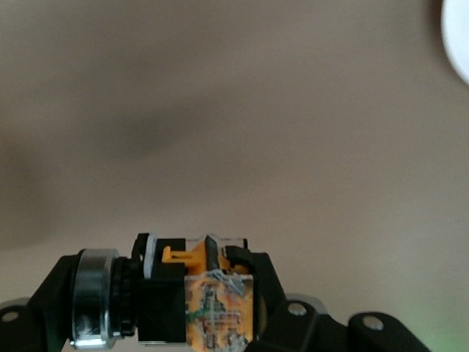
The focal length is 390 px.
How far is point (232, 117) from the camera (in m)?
0.357
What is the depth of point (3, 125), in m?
0.385
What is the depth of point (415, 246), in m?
0.418
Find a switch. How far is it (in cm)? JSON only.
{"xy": [193, 286], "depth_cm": 13.0}
